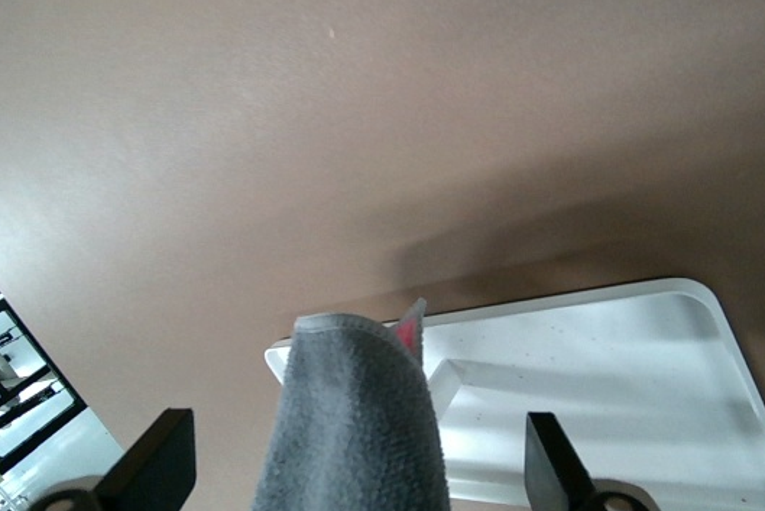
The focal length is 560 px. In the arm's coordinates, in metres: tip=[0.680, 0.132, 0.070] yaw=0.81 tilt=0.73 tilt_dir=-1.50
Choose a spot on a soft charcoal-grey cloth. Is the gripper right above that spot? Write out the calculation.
Soft charcoal-grey cloth: pixel (353, 440)
Spot straight below the gripper: (362, 421)
Offset right in the image ~ 0.005 m
Offset up in the image ~ 0.010 m (measured parallel to the ground, though from here the point appears below the landing spot)
Image right, in the arm's axes = (cos(yaw), sin(yaw)) = (cos(0.81), sin(0.81)) = (0.689, 0.724)
Image up, in the arm's axes = (-sin(yaw), cos(yaw)) = (-0.724, 0.689)
Move = offset right * image right + offset up * image up = 0.005 * (0.689, 0.724) + 0.010 * (-0.724, 0.689) = (-0.004, 0.011) m
Target = tip + move = (0.680, 0.132) + (-0.004, 0.011) = (0.676, 0.143) m
Length of the move = sqrt((-0.004)**2 + 0.011**2) = 0.012 m
Lined up (within 0.02 m)? 0.012 < 0.02, so yes
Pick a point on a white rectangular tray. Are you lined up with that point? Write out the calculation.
White rectangular tray: pixel (625, 382)
Spot straight below the gripper: (362, 421)
Offset right in the image ~ 0.064 m
Offset up in the image ~ -0.021 m (measured parallel to the ground, though from here the point appears above the landing spot)
Image right, in the arm's axes = (cos(yaw), sin(yaw)) = (cos(0.81), sin(0.81)) = (0.689, 0.724)
Image up, in the arm's axes = (-sin(yaw), cos(yaw)) = (-0.724, 0.689)
Move = offset right * image right + offset up * image up = 0.064 * (0.689, 0.724) + (-0.021) * (-0.724, 0.689) = (0.059, 0.032) m
Target = tip + move = (0.680, 0.132) + (0.059, 0.032) = (0.739, 0.164) m
Length of the move = sqrt(0.059**2 + 0.032**2) = 0.067 m
Lined up (within 0.02 m)? 0.067 >= 0.02, so no
